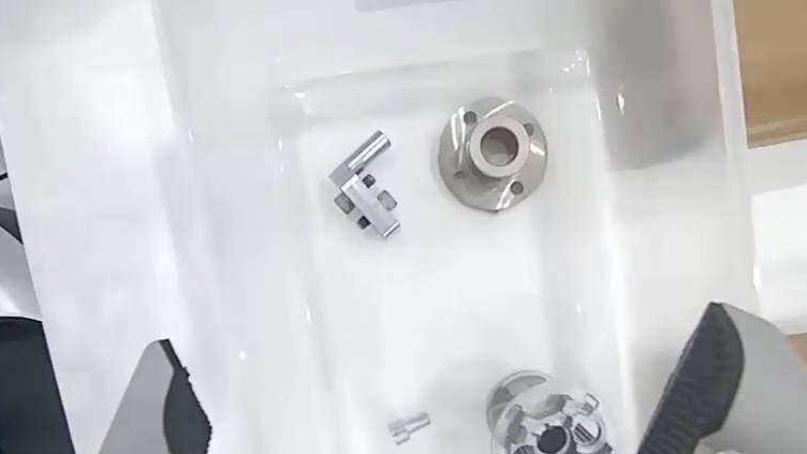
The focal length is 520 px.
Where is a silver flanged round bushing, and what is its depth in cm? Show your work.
Position in the image: (493, 148)
Endpoints: (492, 98), (492, 211)
Span in the image = 211 − 98 = 113 px
Real span ≈ 5.9 cm
Depth = focal length × real span / span in the image = 520 × 5.9 / 113 = 27.2 cm
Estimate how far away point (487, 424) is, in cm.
28.7
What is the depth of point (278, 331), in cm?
27.4
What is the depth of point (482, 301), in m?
0.28
